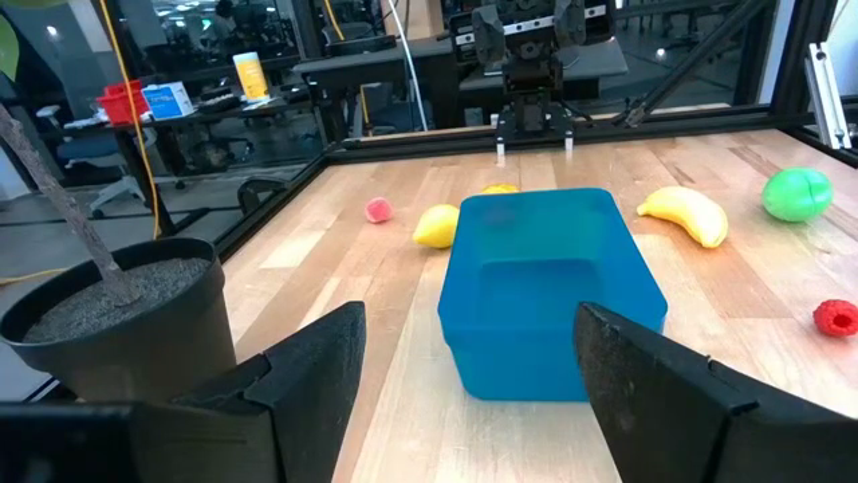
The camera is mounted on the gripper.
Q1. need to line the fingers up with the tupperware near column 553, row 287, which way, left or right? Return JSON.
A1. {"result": "right"}

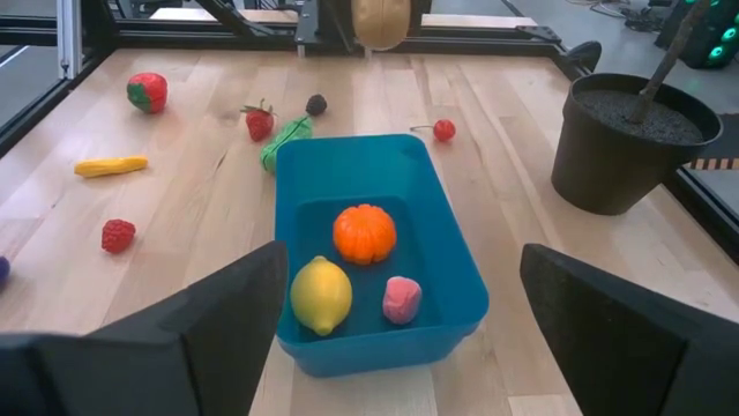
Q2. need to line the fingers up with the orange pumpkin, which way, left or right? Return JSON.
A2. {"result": "left"}

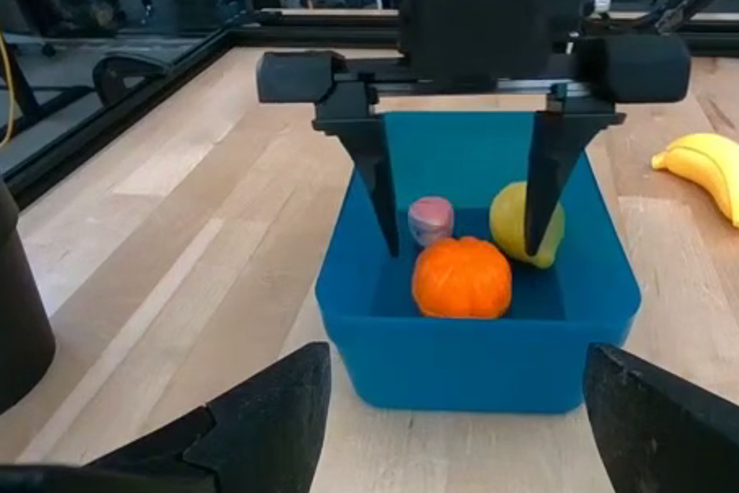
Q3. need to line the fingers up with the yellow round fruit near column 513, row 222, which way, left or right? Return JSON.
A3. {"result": "right"}

